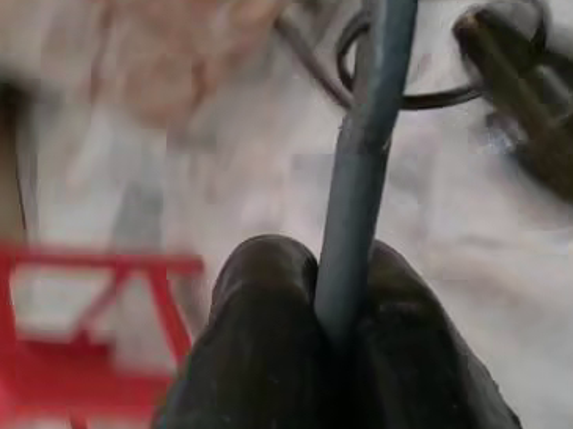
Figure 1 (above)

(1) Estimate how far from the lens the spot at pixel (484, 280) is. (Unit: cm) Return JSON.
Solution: {"value_cm": 81.5}
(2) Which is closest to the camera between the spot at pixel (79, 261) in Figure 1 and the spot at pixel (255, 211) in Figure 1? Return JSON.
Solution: {"value": "spot at pixel (79, 261) in Figure 1"}
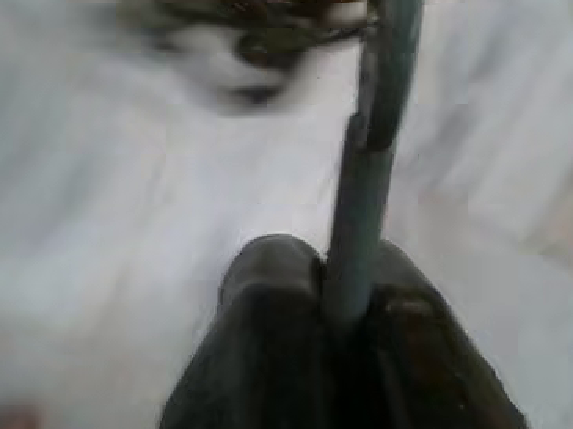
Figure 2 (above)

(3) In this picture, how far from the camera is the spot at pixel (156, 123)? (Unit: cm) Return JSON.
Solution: {"value_cm": 69.8}
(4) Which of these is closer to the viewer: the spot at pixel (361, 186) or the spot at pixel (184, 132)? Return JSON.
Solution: {"value": "spot at pixel (361, 186)"}
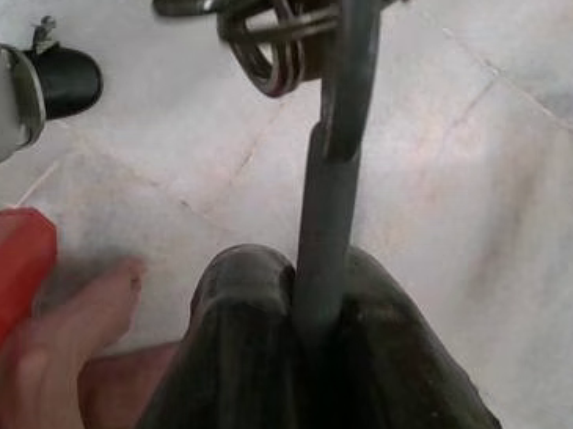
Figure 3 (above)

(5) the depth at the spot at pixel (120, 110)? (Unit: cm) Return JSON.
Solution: {"value_cm": 67.7}
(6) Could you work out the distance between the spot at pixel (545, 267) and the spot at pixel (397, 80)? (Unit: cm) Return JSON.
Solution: {"value_cm": 31.8}
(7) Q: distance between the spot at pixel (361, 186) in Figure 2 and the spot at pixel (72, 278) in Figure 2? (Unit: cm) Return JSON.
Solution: {"value_cm": 68.3}
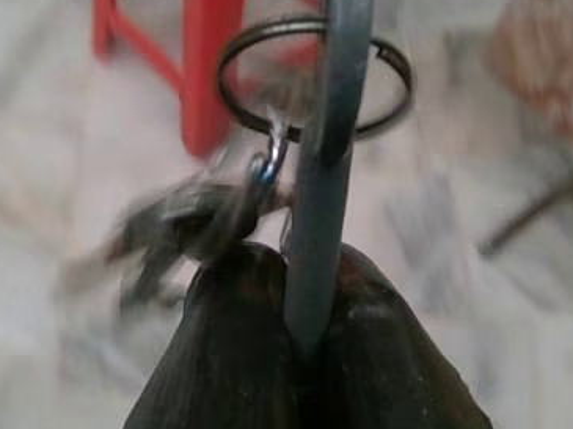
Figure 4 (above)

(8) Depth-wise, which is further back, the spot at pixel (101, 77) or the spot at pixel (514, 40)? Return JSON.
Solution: {"value": "spot at pixel (101, 77)"}
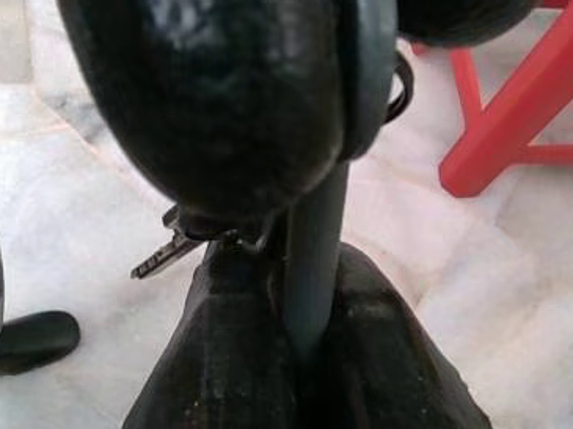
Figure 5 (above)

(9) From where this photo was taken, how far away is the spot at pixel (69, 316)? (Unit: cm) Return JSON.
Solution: {"value_cm": 78.7}
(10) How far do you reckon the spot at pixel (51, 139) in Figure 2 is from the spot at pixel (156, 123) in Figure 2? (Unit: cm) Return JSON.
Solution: {"value_cm": 11.4}
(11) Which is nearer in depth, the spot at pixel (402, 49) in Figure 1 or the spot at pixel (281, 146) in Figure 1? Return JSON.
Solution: {"value": "spot at pixel (402, 49) in Figure 1"}
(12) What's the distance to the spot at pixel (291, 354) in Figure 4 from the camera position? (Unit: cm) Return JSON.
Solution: {"value_cm": 6.8}
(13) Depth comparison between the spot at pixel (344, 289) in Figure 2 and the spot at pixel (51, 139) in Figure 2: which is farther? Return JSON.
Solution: {"value": "spot at pixel (51, 139) in Figure 2"}
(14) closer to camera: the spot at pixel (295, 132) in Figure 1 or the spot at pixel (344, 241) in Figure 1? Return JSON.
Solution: {"value": "spot at pixel (344, 241) in Figure 1"}
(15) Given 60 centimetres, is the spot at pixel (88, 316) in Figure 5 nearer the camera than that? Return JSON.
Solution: {"value": false}
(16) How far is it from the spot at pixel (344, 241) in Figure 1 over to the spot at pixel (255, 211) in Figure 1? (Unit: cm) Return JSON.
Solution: {"value_cm": 98.1}
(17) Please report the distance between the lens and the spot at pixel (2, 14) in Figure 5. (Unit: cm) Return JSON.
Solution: {"value_cm": 101.1}
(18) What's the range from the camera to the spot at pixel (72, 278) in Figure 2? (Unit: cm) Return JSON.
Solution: {"value_cm": 70.2}
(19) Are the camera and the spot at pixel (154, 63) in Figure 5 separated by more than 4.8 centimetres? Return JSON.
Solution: {"value": true}
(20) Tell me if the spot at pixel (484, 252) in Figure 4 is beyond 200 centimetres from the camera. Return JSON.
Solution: {"value": false}
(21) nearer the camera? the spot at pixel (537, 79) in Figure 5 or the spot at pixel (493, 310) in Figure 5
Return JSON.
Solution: {"value": "spot at pixel (537, 79) in Figure 5"}
